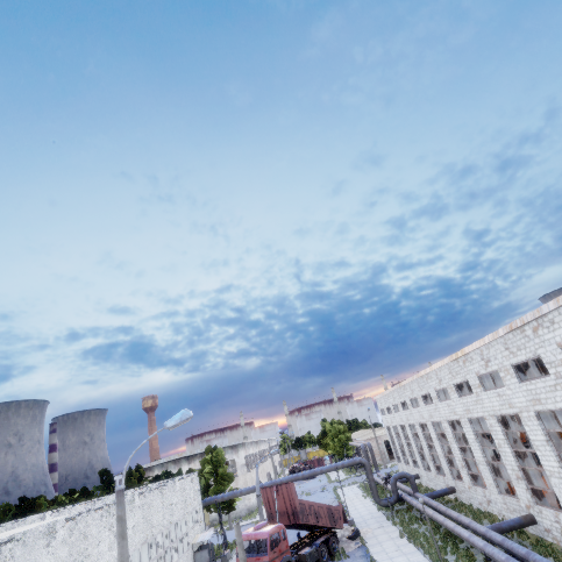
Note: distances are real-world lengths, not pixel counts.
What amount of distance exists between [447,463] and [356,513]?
464 inches

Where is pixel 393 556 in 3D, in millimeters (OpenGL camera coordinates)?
(7663, -18656, -25765)

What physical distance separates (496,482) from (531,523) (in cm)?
423

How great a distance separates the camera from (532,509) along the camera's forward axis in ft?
74.5

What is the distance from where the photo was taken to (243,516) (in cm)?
5555

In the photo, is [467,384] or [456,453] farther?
[467,384]

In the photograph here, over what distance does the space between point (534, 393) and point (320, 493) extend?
48258mm

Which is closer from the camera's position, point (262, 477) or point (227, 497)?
point (227, 497)

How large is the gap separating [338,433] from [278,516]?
4893cm

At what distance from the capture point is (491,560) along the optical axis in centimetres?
1977

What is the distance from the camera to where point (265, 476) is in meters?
78.9

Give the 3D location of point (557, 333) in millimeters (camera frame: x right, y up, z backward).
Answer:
(12530, -2366, -16807)

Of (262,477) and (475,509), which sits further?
(262,477)

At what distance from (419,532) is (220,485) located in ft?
70.5

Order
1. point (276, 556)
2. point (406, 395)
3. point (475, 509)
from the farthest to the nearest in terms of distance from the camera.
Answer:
point (406, 395) > point (475, 509) > point (276, 556)

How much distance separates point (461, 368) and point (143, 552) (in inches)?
1291

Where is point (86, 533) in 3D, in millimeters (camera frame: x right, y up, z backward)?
(-9271, -12060, -18284)

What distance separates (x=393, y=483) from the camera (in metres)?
36.8

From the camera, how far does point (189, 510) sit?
107ft

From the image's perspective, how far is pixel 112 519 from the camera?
2072 centimetres

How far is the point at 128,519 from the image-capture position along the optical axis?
22.4m

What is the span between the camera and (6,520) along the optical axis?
4479 centimetres

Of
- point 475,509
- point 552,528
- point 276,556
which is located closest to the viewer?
point 552,528
